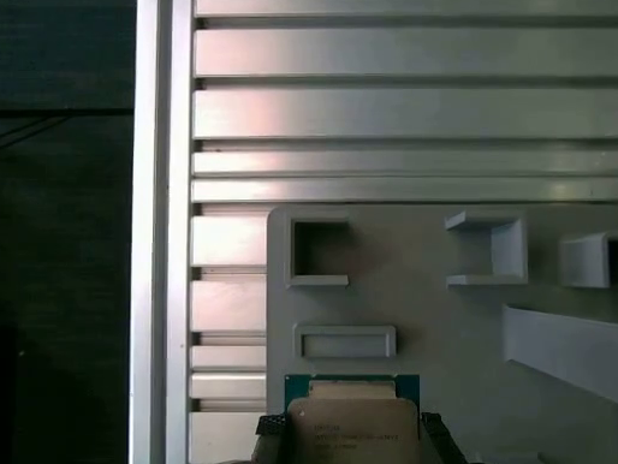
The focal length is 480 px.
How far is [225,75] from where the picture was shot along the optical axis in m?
0.306

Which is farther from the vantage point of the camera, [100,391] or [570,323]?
[100,391]

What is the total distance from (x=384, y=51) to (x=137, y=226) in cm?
19.0

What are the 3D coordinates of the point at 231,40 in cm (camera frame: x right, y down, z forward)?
(-4.9, -12.2, 30.8)

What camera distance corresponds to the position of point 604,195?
29.0 cm

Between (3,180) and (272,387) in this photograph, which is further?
(3,180)

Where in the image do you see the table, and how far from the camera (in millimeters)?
[422,76], 301 millimeters

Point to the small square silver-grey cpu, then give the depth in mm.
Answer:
(350, 452), 149 mm

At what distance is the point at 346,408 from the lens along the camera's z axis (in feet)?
0.498

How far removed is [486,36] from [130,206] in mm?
1018

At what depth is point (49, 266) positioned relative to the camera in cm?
115.0

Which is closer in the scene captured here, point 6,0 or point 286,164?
point 286,164

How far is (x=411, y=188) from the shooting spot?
11.60 inches

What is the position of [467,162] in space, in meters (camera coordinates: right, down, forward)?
(0.098, -0.043, 0.295)

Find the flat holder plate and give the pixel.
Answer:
[457, 327]

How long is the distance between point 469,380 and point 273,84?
218 mm

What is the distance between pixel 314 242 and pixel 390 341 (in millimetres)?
73

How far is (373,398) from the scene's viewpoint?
153mm

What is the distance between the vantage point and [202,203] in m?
0.302

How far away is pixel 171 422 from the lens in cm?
28.7
